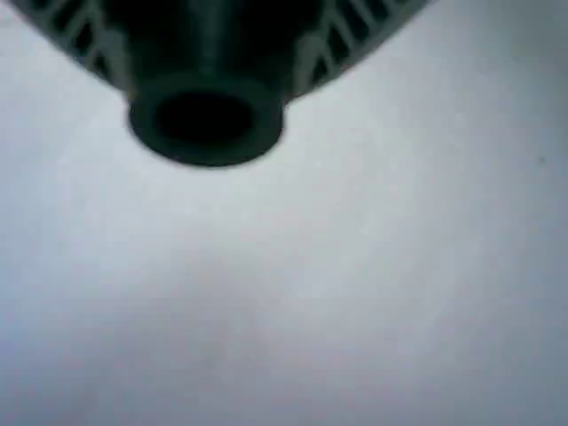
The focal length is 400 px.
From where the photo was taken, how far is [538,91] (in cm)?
15.1

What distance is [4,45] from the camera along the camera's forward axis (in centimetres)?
15.3

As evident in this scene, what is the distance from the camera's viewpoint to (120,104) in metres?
0.16

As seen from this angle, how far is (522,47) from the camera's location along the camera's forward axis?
0.14 metres

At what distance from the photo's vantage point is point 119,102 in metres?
0.16

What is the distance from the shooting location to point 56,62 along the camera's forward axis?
0.15 m

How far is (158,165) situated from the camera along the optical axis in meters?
0.17

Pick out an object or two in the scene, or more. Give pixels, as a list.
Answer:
- black sleeve (207, 120)
